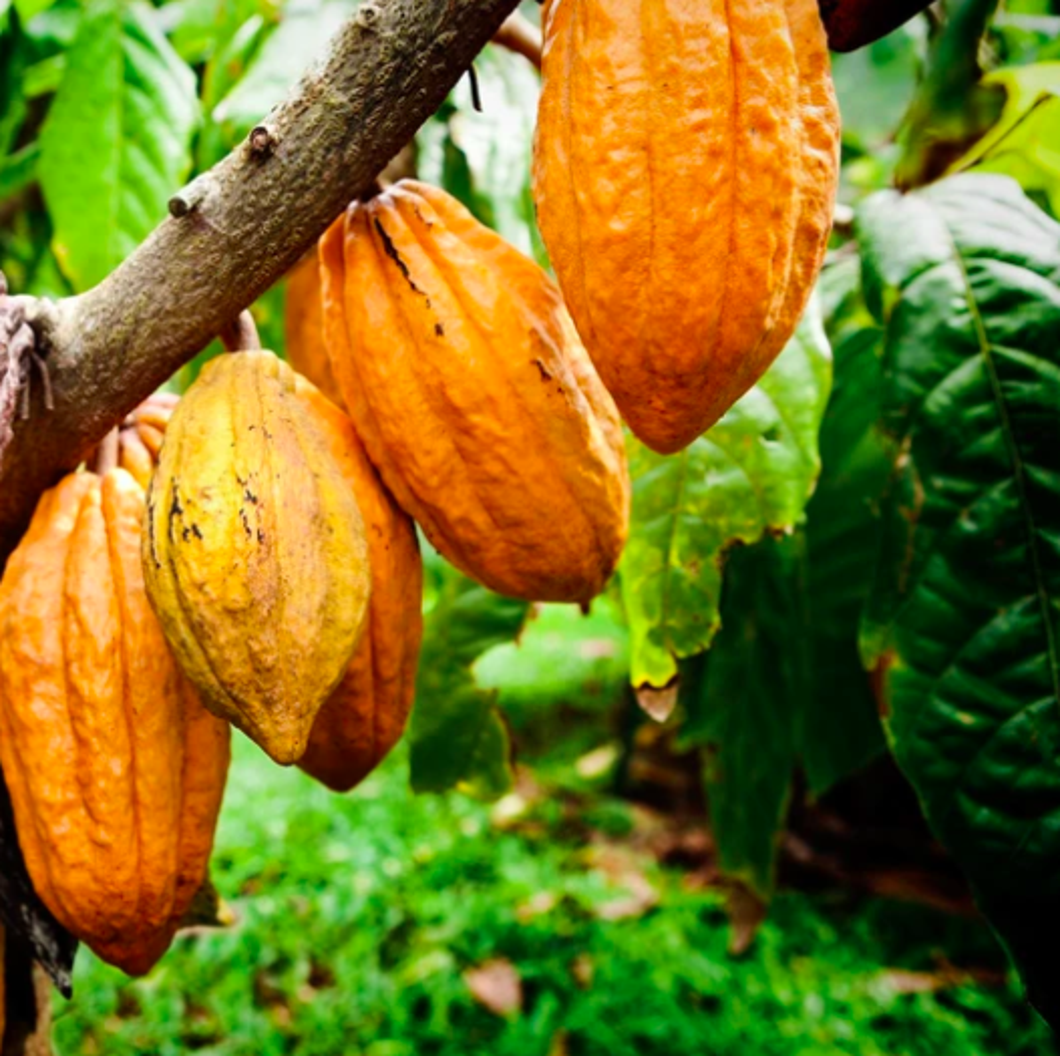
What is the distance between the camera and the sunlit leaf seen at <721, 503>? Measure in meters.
~0.745 m

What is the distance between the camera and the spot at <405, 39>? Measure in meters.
~0.583 m

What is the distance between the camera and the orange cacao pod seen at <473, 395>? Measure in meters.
~0.613 m

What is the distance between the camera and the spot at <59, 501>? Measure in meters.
~0.634 m

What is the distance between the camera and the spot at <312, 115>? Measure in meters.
~0.590 m

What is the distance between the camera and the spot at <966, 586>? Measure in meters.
~0.674 m

